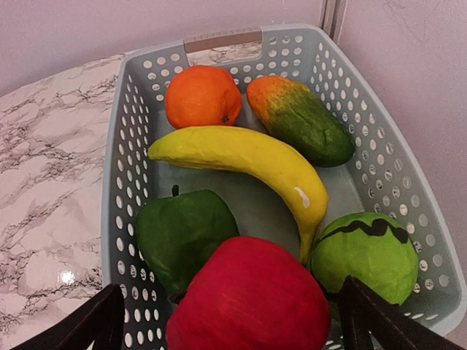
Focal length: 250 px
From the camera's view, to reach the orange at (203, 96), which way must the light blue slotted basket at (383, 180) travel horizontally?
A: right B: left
B
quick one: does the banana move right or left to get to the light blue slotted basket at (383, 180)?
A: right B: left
A
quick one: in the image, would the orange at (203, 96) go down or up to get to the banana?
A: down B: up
A
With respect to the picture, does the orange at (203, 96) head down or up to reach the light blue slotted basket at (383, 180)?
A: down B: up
A
